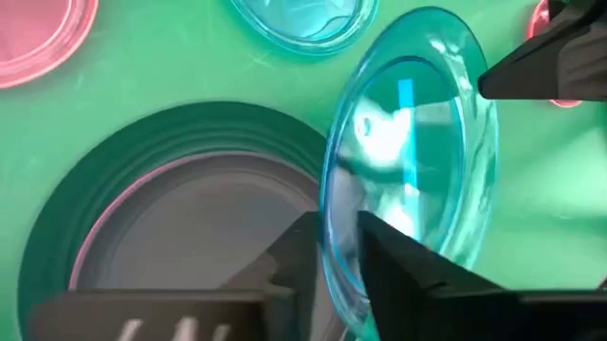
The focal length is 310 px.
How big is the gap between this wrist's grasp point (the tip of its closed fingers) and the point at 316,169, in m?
0.137

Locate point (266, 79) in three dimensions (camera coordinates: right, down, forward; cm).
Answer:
(-3.3, -8.0, 25.8)

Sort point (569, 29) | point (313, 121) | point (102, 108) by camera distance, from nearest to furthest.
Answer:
point (569, 29) → point (102, 108) → point (313, 121)

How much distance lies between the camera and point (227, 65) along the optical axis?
0.245 m

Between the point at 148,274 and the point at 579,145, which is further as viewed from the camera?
the point at 579,145

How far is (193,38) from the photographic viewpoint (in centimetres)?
23.4

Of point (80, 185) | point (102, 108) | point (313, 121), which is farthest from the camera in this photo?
point (313, 121)

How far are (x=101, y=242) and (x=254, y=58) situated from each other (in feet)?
0.571

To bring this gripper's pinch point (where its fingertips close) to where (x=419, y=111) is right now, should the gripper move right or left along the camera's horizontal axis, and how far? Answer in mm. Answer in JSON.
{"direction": "right", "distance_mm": 41}

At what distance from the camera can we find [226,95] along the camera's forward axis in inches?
9.63

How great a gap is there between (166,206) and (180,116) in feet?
0.201

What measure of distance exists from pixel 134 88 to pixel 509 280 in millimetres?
472

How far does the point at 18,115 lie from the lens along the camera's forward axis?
7.66 inches

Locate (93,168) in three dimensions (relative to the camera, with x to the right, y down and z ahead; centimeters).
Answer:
(-12.9, -0.3, 18.5)

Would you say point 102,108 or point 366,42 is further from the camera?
point 366,42

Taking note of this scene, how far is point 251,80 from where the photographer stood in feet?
0.829

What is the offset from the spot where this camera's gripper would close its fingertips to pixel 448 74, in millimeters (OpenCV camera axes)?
(57, -66, 35)

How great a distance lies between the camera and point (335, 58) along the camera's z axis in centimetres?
28.3

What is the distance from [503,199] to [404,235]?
0.379 m

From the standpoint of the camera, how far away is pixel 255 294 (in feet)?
0.114

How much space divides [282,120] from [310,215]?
0.141 metres

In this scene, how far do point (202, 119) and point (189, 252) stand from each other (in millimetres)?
93

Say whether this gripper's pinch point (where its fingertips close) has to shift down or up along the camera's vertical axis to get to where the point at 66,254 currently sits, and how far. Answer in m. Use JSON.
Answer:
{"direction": "down", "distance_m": 0.029}

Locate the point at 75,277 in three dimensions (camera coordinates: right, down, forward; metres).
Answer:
(-0.138, 0.062, 0.181)

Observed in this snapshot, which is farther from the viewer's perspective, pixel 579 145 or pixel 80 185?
pixel 579 145

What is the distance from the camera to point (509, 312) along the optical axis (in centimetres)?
3.6

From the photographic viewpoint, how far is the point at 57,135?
0.202 meters
